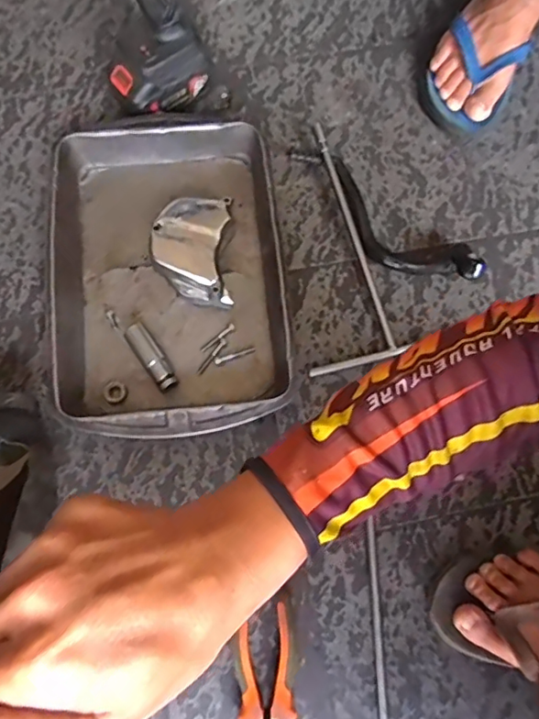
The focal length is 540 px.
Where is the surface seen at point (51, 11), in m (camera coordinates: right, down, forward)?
(-0.287, -0.458, 0.706)

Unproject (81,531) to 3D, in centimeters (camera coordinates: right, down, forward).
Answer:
(-7.5, 6.9, 21.4)

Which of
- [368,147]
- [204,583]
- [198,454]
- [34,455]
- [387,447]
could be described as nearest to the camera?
[204,583]

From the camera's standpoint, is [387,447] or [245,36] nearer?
[387,447]

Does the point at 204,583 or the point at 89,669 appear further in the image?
the point at 204,583

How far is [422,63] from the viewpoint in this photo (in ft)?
2.27

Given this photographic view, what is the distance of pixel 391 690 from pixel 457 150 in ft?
1.97

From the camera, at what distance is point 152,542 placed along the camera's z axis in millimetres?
222

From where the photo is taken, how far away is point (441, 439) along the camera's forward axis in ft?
0.87

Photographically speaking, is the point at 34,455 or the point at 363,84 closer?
the point at 34,455

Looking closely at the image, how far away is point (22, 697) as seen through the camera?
182mm

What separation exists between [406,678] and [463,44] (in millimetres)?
705

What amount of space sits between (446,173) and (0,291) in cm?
54.2

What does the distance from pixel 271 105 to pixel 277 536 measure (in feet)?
1.92

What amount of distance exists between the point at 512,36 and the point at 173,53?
0.40 metres

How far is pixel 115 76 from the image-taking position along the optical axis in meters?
0.62

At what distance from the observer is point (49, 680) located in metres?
0.18

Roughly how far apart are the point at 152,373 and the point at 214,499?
1.082ft

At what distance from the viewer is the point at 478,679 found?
1.655ft

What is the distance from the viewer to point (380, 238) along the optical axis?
24.88 inches

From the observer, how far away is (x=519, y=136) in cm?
66.9

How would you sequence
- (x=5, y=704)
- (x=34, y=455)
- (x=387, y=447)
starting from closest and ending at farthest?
(x=5, y=704) → (x=387, y=447) → (x=34, y=455)

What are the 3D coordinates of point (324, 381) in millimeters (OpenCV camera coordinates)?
(59, 24, 581)
